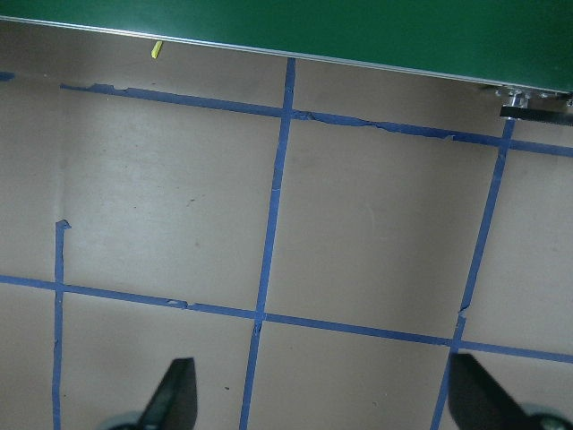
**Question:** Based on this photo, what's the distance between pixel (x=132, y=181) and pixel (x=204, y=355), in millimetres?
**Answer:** 228 millimetres

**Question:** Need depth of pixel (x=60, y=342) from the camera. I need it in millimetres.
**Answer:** 517 millimetres

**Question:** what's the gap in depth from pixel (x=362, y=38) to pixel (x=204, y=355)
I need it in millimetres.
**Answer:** 153 millimetres

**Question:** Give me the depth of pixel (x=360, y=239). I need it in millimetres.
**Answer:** 475 millimetres

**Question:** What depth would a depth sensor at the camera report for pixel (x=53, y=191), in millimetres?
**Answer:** 477 millimetres

